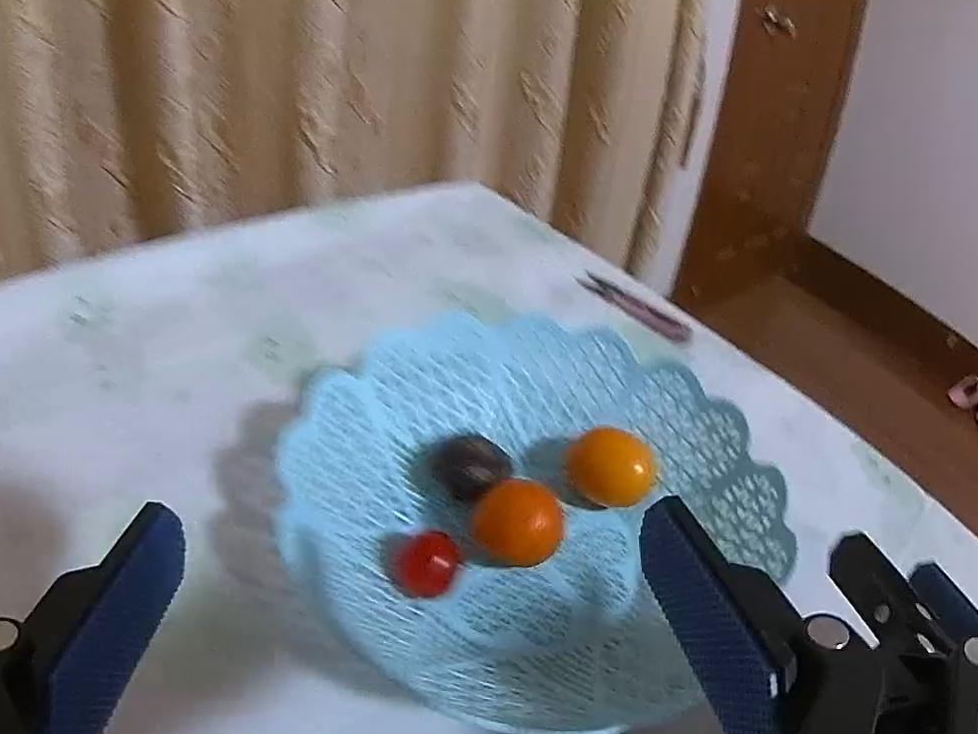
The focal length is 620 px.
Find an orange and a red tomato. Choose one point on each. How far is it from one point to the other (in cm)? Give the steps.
Orange: at (515, 516), depth: about 24.1 cm
Red tomato: at (426, 566), depth: about 23.3 cm
Gap across the image: about 4.1 cm
Depth gap = 24.1 - 23.3 = 0.8 cm
Total distance = sqrt(gap across the image^2 + depth gap^2) = sqrt(4.1^2 + 0.8^2) = 4.2 cm
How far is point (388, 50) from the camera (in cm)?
73.5
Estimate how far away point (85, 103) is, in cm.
57.1
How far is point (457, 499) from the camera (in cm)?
28.2
